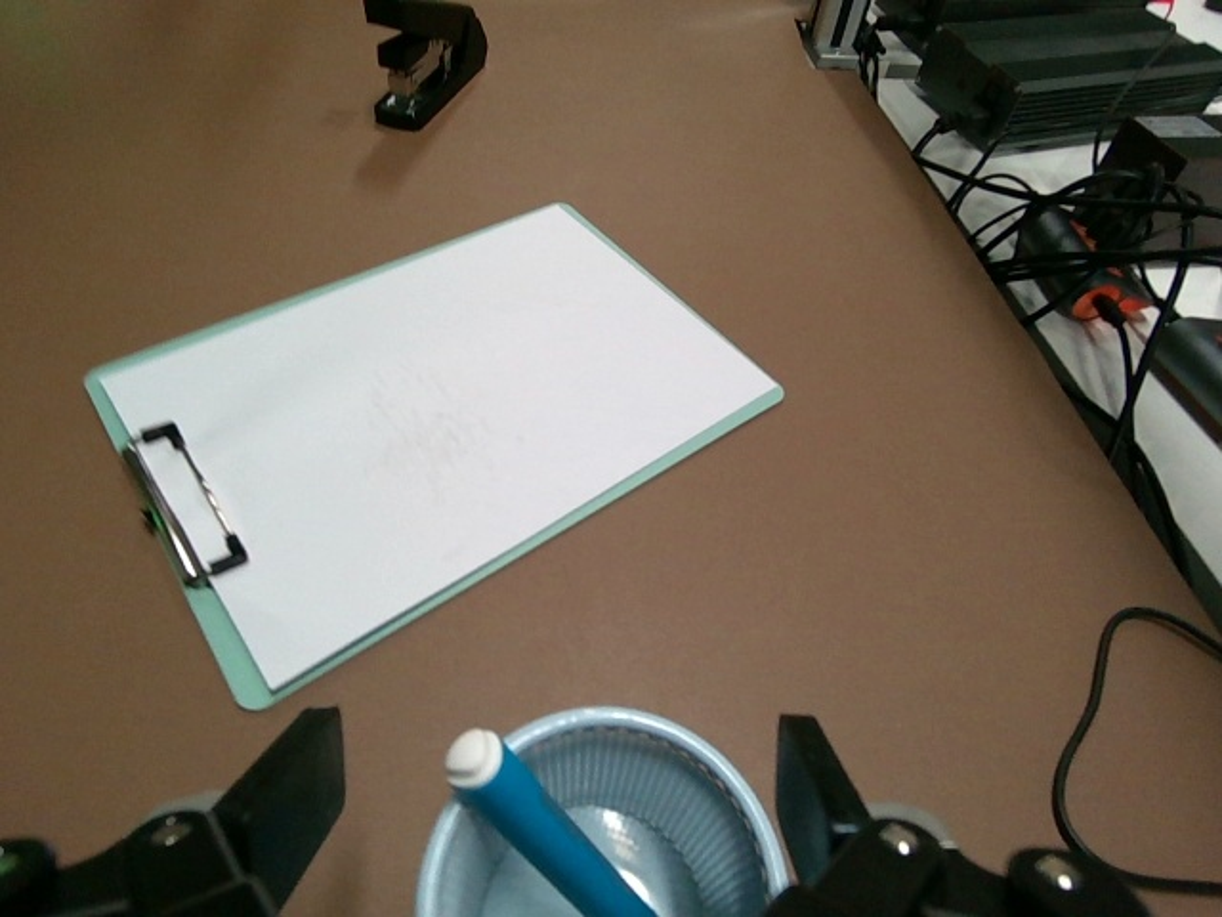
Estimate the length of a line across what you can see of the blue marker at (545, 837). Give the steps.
Real span ≈ 1.4 cm
Endpoints: (525, 857), (568, 816)
Span in pixels = √((568 - 525)² + (857 - 816)²) = 59 px
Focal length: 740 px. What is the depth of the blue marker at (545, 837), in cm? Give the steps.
Distance = focal length · real span / span in pixels = 740 · 1.4 / 59 = 17.6 cm
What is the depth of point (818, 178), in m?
0.568
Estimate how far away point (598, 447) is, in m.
0.382
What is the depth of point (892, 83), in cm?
70.1
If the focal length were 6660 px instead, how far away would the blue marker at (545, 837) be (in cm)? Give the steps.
Distance = focal length · real span / span in pixels = 6660 · 1.4 / 59 = 158.0 cm
